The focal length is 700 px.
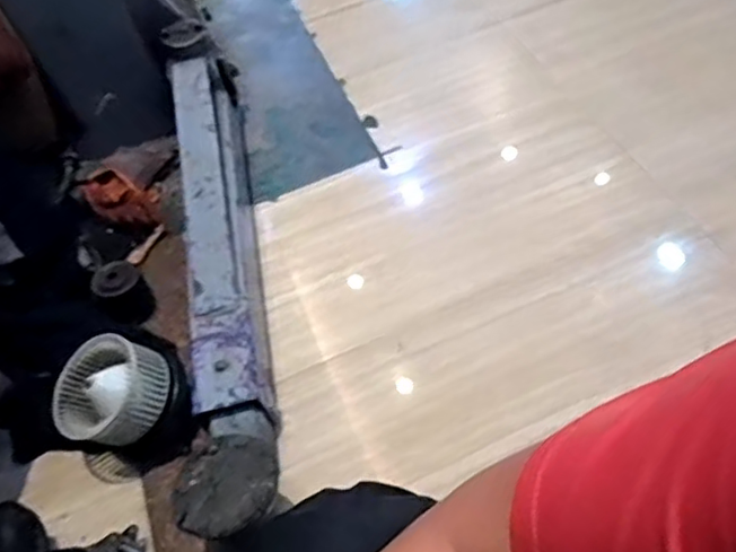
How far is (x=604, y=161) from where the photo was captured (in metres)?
1.249

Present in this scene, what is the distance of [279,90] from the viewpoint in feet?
5.288

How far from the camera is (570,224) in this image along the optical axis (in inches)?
48.95

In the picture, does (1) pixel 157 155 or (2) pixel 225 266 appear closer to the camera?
(2) pixel 225 266

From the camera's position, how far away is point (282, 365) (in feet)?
3.644

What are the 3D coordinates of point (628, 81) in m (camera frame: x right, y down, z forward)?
(0.545, -0.404, 1.400)

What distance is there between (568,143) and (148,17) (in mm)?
818

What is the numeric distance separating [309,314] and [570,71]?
80.7cm

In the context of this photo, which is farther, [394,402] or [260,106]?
[260,106]

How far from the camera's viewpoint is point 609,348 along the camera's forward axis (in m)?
1.038

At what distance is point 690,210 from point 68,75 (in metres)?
1.166

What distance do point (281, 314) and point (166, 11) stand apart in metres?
0.662

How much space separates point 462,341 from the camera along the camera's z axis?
1.082 meters

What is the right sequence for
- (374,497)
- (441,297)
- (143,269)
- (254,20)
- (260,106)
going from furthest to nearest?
(254,20)
(260,106)
(143,269)
(441,297)
(374,497)

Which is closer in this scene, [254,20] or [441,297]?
[441,297]

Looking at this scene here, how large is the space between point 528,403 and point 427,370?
16.9 cm

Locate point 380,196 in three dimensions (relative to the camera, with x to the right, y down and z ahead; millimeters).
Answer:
(32, -148, 1327)

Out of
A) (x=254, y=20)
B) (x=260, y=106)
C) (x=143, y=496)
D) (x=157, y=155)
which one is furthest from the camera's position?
(x=254, y=20)

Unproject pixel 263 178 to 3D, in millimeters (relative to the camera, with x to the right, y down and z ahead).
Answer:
(-199, -192, 1434)

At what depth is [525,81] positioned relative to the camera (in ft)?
5.049

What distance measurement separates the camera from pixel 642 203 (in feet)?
3.999

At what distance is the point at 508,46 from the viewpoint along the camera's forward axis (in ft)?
4.982

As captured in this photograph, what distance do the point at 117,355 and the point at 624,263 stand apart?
2.538ft
